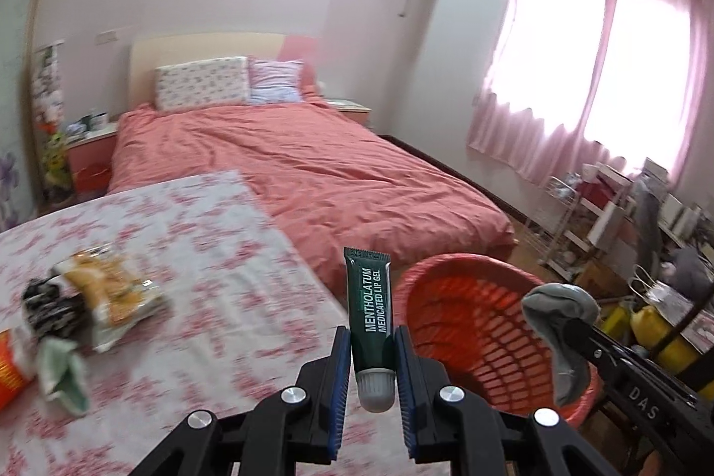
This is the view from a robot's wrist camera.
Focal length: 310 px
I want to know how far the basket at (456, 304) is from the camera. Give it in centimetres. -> 46.7 centimetres.
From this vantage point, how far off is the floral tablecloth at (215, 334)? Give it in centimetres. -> 23.6 centimetres.
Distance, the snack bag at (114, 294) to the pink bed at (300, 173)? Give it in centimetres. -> 101.2 centimetres.
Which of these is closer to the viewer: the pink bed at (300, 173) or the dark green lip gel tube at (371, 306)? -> The dark green lip gel tube.
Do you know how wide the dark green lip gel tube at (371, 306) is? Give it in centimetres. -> 1.7 centimetres.
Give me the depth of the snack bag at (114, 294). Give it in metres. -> 0.192 metres.
